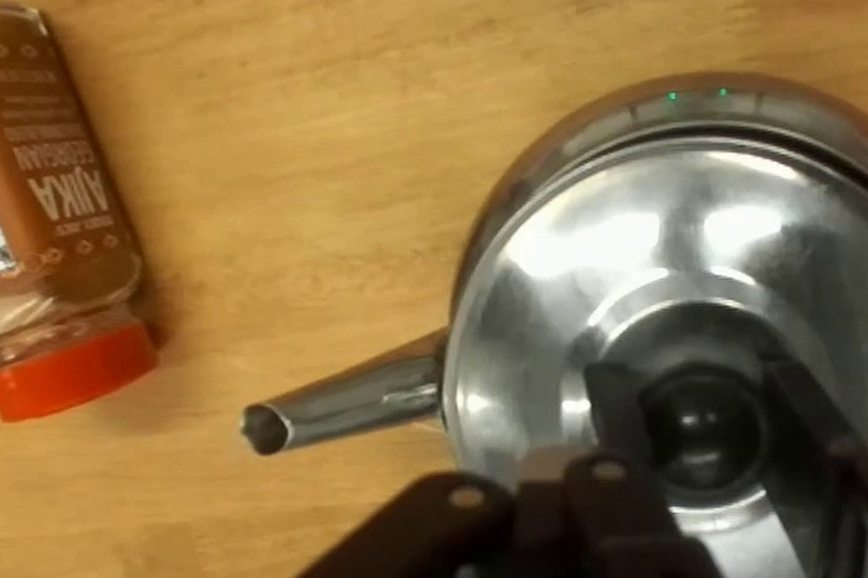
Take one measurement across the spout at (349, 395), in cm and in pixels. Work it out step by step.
Real size: about 1.5 cm
Edges: (340, 372), (364, 432)
Apparent size = sqrt((364 - 340)^2 + (432 - 372)^2) = 65 px
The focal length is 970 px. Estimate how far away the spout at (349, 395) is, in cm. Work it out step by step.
Distance = focal length * real size / apparent size = 970 * 1.5 / 65 = 22.4 cm
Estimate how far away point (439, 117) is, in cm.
26.1
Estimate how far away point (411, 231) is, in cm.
27.0
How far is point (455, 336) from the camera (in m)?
0.187
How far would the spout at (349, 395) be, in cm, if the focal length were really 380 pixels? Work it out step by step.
Distance = focal length * real size / apparent size = 380 * 1.5 / 65 = 8.8 cm
